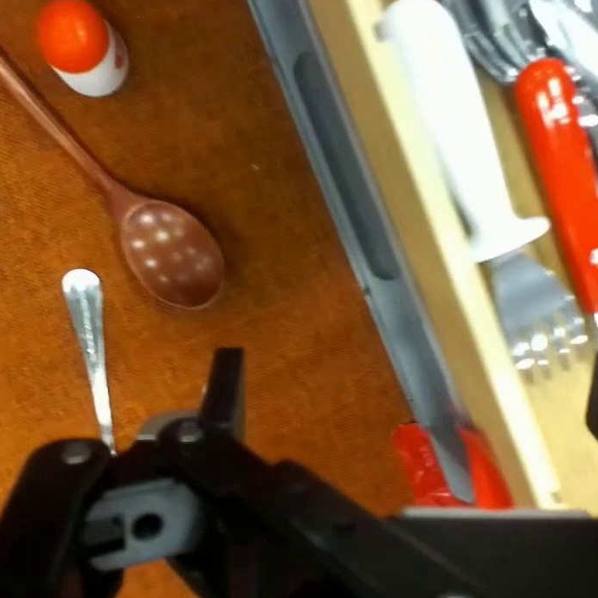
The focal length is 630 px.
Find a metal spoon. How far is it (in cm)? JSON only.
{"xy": [81, 286], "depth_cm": 31.5}
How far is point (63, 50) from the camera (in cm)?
25.0
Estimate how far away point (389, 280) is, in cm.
32.9
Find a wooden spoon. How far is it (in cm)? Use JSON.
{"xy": [170, 247], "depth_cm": 30.5}
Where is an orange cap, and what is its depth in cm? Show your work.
Location: (73, 38)
Opposite edges: (36, 35), (108, 35)
Span in the image = 108 - 36 = 72 px
Physical span ≈ 2.7 cm
Distance = focal length · physical span / span in the image = 630 · 2.7 / 72 = 23.6 cm
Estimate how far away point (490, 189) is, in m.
0.197
